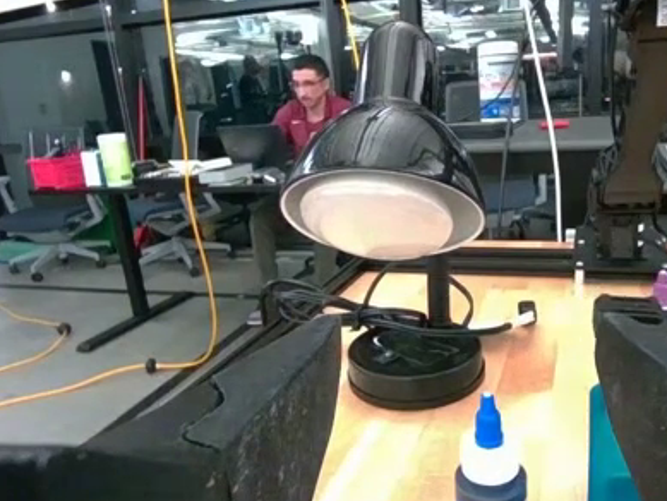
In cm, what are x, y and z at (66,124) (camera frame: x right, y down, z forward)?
(-183.3, -88.0, 417.3)

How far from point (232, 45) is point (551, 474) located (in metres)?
3.894

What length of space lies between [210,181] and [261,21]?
189.3cm

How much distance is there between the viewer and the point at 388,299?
72.4 centimetres

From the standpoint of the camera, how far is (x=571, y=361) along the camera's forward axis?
0.508 m

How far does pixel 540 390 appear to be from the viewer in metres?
0.468

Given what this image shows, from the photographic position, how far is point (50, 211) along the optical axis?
4.175 metres

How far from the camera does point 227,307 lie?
315.8cm

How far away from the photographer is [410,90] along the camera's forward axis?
1.242ft

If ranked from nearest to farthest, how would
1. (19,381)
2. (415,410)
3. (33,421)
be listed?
(415,410) < (33,421) < (19,381)

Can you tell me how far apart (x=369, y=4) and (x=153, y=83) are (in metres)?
1.636

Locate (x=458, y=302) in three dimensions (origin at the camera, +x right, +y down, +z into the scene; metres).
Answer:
(0.157, 0.066, 0.680)

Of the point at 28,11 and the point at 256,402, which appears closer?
the point at 256,402

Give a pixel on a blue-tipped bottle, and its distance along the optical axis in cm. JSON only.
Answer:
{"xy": [491, 474], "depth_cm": 24.9}

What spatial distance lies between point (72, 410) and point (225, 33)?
102.49 inches

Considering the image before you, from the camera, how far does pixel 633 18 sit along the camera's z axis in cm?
43.1

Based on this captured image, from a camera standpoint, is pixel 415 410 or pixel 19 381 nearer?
pixel 415 410

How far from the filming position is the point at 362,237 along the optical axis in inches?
14.22
